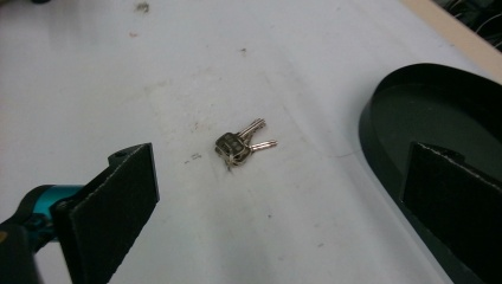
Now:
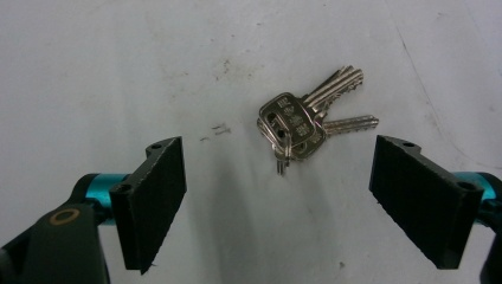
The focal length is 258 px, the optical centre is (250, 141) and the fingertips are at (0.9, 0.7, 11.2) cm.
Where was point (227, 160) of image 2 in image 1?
[201, 170]
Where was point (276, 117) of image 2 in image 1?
[224, 145]
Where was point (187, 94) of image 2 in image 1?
[175, 140]
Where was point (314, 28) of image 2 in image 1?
[240, 104]
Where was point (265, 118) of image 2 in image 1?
[219, 145]
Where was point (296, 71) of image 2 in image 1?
[233, 124]
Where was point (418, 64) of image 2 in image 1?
[292, 115]
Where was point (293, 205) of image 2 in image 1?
[239, 188]
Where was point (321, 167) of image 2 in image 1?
[251, 167]
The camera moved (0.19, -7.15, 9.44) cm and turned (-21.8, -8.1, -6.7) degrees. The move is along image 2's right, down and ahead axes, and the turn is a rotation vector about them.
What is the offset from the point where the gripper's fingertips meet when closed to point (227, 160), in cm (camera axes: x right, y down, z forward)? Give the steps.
In image 1: (201, 170)
Lens distortion: small
With the camera's turn undone = (201, 170) rotated by (21.8, 8.1, 6.7) degrees = (240, 66)
Shift in y = 66 − 160 = -94 px
Pixels from centre = 66 − 141 = -75 px
Depth = (focal length × move down − pixels from centre × move ahead) / shift = (258 × (-7.15) − (-75) × 9.44) / (-94) = (-1844.7 − (-708)) / (-94) = -1136.7 / (-94) = 12.1 cm
Right of the camera = (x − centre x) × depth / focal length = (227 − 250) × 12.1 / 258 = -1.1 cm
Down from the camera = (y − centre y) × depth / focal length = (160 − 141) × 12.1 / 258 = 0.9 cm
From the fingertips = (right, down, depth) − fingertips = (-1.1, 0.9, 12.1) − (0.9, 0.7, 11.2) = (-2.0, 0.2, 0.9) cm
Between the fingers? maybe
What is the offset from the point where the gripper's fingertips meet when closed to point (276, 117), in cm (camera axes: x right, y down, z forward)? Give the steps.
In image 1: (224, 145)
Lens distortion: small
With the camera's turn undone = (224, 145) rotated by (21.8, 8.1, 6.7) degrees = (266, 42)
Shift in y = 42 − 117 = -75 px
Pixels from centre = 42 − 141 = -99 px
Depth = (focal length × move down − pixels from centre × move ahead) / shift = (258 × (-7.15) − (-99) × 9.44) / (-75) = (-1844.7 − (-934.56)) / (-75) = -910.14 / (-75) = 12.1 cm
Right of the camera = (x − centre x) × depth / focal length = (276 − 250) × 12.1 / 258 = 1.2 cm
Down from the camera = (y − centre y) × depth / focal length = (117 − 141) × 12.1 / 258 = -1.1 cm
From the fingertips = (right, down, depth) − fingertips = (1.2, -1.1, 12.1) − (0.9, 0.7, 11.2) = (0.3, -1.8, 0.9) cm
Between the fingers? maybe
